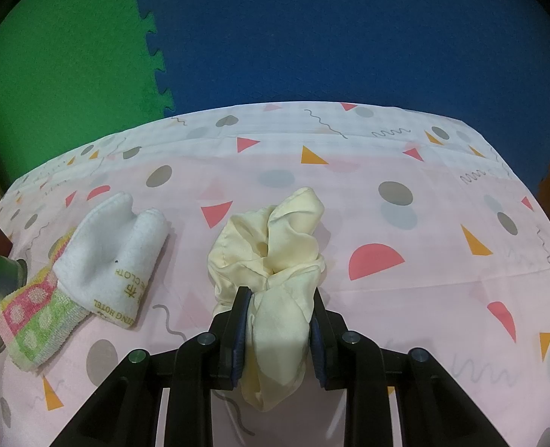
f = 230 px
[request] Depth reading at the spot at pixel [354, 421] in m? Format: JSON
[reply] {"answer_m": 0.039}
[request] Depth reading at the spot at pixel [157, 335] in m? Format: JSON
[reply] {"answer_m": 0.110}
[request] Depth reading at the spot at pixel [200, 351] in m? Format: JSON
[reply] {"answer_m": 0.066}
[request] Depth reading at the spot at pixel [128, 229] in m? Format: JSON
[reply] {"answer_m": 0.133}
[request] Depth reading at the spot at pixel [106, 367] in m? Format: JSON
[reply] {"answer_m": 0.093}
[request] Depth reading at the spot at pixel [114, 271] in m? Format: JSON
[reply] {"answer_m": 0.111}
